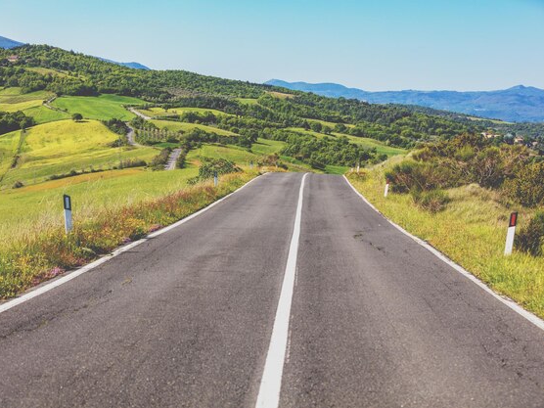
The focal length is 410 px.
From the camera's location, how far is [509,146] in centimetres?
2690

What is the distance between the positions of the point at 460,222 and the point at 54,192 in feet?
156

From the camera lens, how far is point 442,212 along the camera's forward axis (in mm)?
15249

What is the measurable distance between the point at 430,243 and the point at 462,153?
1832 cm

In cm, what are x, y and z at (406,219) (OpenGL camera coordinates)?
(431, -50, -1326)

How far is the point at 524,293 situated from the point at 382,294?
2050 millimetres

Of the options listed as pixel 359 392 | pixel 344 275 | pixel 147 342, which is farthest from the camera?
pixel 344 275

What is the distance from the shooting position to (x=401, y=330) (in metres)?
4.64

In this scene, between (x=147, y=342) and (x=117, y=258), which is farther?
(x=117, y=258)

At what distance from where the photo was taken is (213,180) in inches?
1000

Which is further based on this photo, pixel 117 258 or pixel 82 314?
pixel 117 258

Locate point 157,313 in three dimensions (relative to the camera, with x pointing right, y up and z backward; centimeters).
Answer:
(-137, -130, -491)

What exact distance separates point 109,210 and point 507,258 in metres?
9.56

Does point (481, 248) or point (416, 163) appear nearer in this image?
point (481, 248)

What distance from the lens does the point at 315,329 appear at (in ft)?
15.0

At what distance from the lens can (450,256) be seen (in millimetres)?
8439

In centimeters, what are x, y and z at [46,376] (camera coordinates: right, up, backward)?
(-188, -144, -344)

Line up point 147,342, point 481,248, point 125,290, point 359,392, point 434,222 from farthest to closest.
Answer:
1. point 434,222
2. point 481,248
3. point 125,290
4. point 147,342
5. point 359,392

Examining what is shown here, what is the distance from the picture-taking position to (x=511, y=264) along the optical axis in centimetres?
717

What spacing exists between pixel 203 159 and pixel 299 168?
19.3m

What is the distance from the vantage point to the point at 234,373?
140 inches

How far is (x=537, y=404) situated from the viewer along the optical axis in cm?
321

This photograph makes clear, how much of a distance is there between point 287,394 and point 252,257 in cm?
482
